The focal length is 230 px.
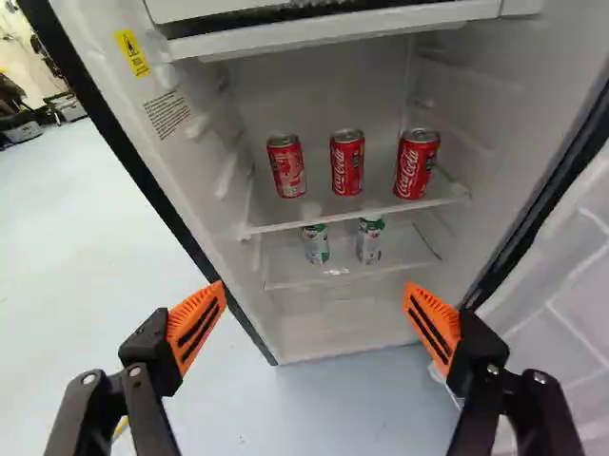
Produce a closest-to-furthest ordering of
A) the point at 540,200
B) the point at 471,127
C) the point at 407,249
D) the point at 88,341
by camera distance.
the point at 540,200 → the point at 471,127 → the point at 407,249 → the point at 88,341

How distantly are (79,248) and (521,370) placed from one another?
1.500 meters

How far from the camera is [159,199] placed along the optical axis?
0.235 m

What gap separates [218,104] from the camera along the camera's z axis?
37.2 cm

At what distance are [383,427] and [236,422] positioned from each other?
1.045 feet

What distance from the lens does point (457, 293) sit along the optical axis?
1.525 feet

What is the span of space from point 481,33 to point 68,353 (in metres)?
1.182

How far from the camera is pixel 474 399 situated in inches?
3.62

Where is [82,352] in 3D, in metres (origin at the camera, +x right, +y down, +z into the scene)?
(-0.674, 0.337, 0.641)

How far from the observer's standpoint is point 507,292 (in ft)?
0.900

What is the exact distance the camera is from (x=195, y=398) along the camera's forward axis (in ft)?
1.750

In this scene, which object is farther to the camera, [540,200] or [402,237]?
[402,237]

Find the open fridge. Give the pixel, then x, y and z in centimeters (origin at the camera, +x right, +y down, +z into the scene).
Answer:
[320, 96], at (1.4, -30.9, 49.5)

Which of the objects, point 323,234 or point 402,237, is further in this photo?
point 402,237

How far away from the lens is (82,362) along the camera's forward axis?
0.621 m

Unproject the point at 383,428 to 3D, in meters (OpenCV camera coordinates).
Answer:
(0.147, 0.404, 0.474)

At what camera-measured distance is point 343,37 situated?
235 mm

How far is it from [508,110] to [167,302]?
3.090ft
